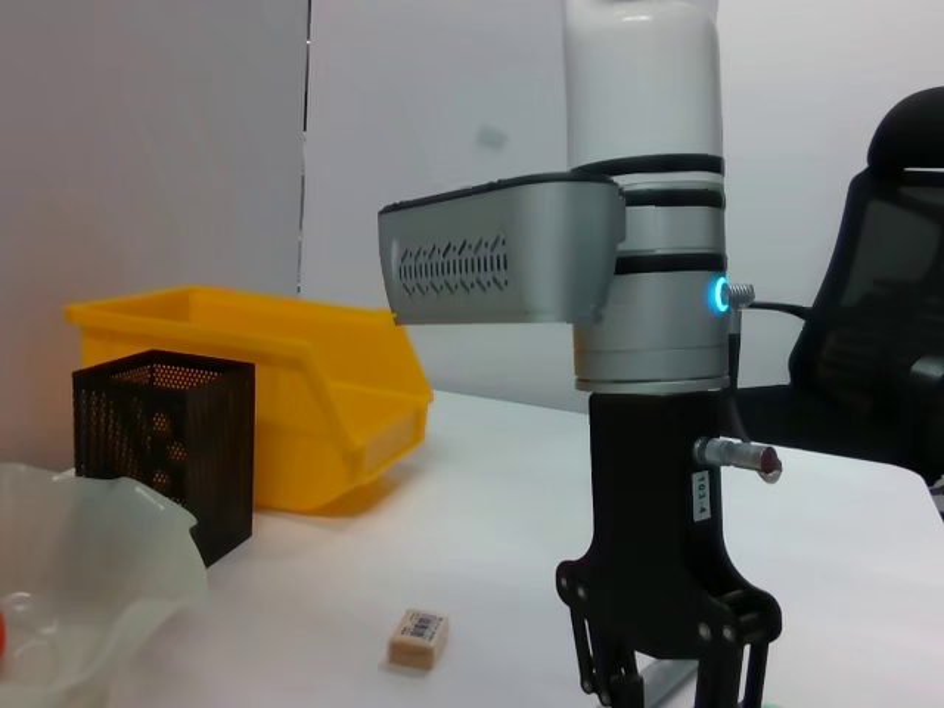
further back: the eraser or the yellow bin: The yellow bin.
object width the eraser: 24 millimetres.
spatial distance the yellow bin near (319, 391) to the eraser near (419, 636): 179 millimetres.
